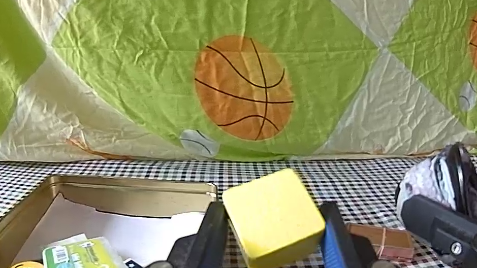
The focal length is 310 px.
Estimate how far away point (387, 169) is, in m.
0.515
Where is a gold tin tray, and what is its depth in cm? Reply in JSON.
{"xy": [121, 200], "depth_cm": 30.7}
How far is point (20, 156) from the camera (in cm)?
39.1
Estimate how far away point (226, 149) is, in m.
0.493
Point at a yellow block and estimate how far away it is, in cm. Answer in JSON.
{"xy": [279, 225], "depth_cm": 10.2}
